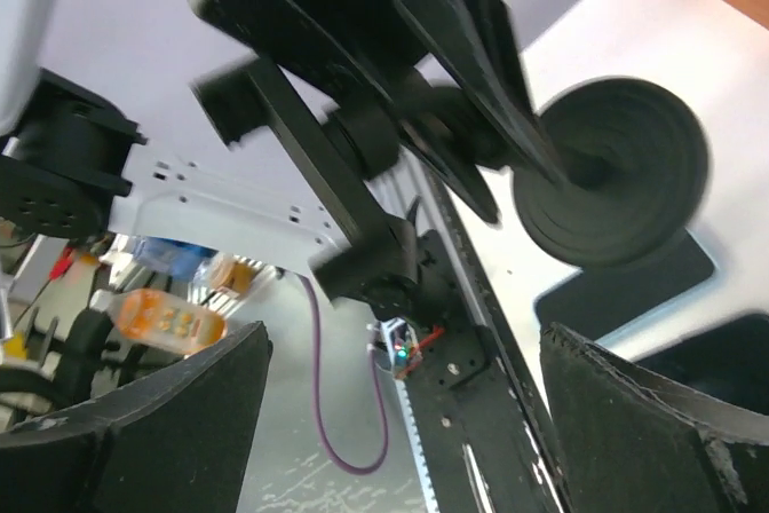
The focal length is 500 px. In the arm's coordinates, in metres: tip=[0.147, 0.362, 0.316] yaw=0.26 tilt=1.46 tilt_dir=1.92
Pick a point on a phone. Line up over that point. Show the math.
Phone: pixel (739, 361)
Where the gripper would land: (403, 332)
Offset right in the image ~ 0.062 m
Offset up in the image ~ 0.064 m (as if seen from straight overhead; perspective puts the point's pixel below the landing spot)
Image right, in the arm's axes = (cos(yaw), sin(yaw)) = (cos(0.26), sin(0.26)) = (0.966, 0.257)
Image up, in the arm's axes = (-sin(yaw), cos(yaw)) = (-0.257, 0.966)
Move = offset right * image right + offset up * image up = 0.062 * (0.966, 0.257) + 0.064 * (-0.257, 0.966) = (0.043, 0.078) m
Target = tip + move = (0.147, 0.362) + (0.043, 0.078) = (0.190, 0.440) m
Length of the move = sqrt(0.043**2 + 0.078**2) = 0.089 m
Lined up to begin with (within 0.02 m)? 0.089 >= 0.02, so no
